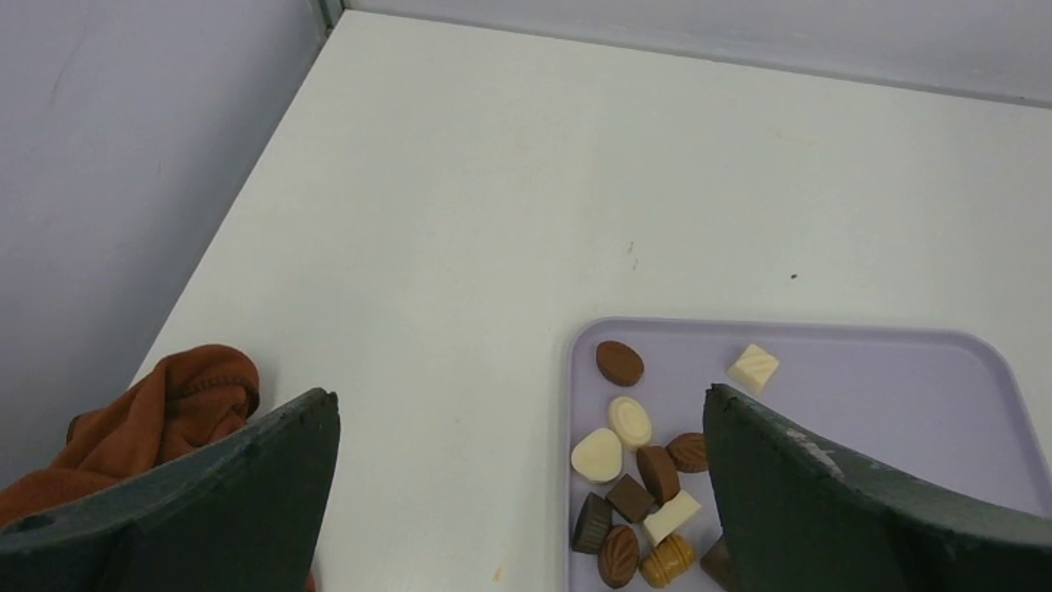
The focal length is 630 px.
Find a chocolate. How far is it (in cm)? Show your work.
Location: (618, 556)
Edge pixels: (619, 526), (619, 586)
Span in the image = 586 − 526 = 60 px
True span ≈ 3.3 cm
Depth = focal length × true span ÷ span in the image = 630 × 3.3 ÷ 60 = 34.6 cm
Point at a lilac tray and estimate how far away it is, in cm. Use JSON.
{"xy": [908, 394], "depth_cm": 42.9}
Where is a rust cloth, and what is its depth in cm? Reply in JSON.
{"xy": [191, 401], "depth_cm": 37.2}
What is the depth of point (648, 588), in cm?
36.6
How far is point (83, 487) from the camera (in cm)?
32.4
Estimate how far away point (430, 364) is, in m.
0.44
